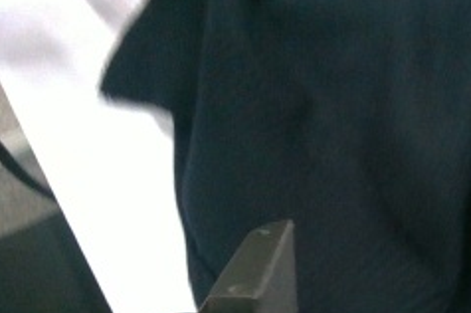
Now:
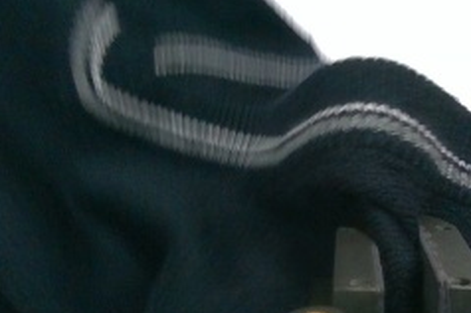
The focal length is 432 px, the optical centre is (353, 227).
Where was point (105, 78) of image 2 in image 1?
out of view
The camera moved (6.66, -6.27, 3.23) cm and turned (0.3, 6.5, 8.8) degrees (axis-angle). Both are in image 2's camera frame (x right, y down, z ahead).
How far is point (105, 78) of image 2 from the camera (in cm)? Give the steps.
Same point in image 1: out of view, so can't triangulate
Depth ≈ 20.0 cm
